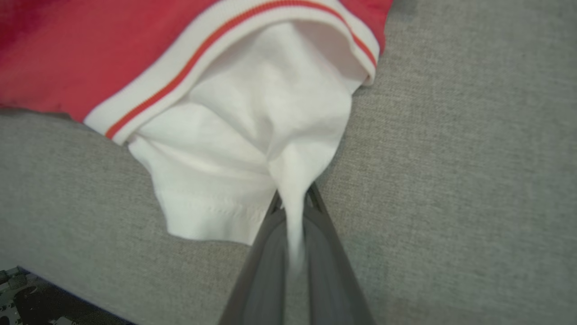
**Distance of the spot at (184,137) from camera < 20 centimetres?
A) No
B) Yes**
B

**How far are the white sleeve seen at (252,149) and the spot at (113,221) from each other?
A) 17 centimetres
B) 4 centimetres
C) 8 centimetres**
C

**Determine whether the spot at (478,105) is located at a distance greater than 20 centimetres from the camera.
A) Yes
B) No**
B

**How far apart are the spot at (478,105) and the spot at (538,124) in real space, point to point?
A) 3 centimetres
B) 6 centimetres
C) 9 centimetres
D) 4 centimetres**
A

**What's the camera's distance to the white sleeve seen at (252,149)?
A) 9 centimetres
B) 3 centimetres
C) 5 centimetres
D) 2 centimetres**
A

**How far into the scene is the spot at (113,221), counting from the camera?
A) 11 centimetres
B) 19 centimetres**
A

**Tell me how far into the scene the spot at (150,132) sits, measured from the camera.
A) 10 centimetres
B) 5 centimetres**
A

